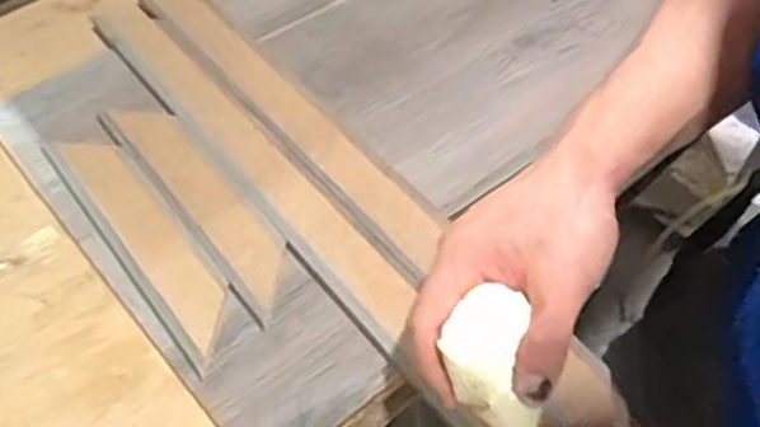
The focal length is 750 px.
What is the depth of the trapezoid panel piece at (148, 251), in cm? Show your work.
Edges: (42, 146), (201, 372)
Physical size: about 18.1 cm
Size in pixels = sqrt((201 - 42)^2 + (372 - 146)^2) = 276 px
Depth = focal length * physical size / size in pixels = 750 * 18.1 / 276 = 49.2 cm
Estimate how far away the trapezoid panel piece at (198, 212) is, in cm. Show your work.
Edges: (104, 112), (269, 316)
Physical size: about 17.7 cm
Size in pixels = sqrt((269 - 104)^2 + (316 - 112)^2) = 262 px
Depth = focal length * physical size / size in pixels = 750 * 17.7 / 262 = 50.7 cm
